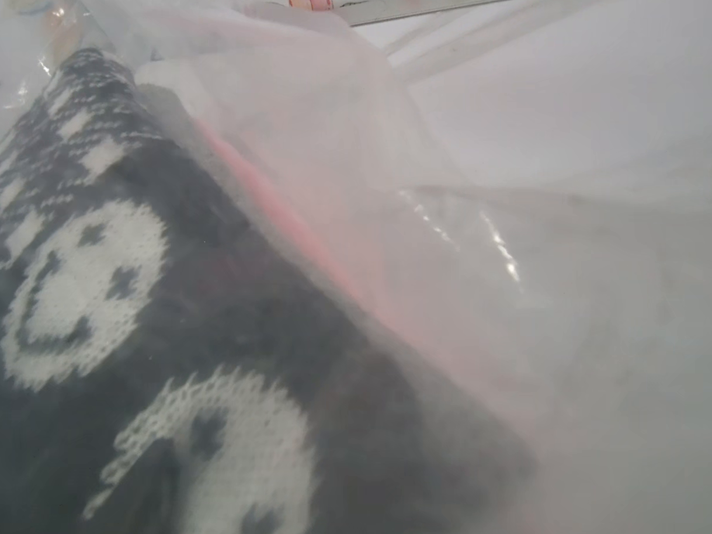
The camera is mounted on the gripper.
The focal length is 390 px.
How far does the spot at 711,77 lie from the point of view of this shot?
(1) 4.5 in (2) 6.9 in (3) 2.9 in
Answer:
2
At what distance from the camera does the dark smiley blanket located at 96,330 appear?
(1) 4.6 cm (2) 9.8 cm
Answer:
2
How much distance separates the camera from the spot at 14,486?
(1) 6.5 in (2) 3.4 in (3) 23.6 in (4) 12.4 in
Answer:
2
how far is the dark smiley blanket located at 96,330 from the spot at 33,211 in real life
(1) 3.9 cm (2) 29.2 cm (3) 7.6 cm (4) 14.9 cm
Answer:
3
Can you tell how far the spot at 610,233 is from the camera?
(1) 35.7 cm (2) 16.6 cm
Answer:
2
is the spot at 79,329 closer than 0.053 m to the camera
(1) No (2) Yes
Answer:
1
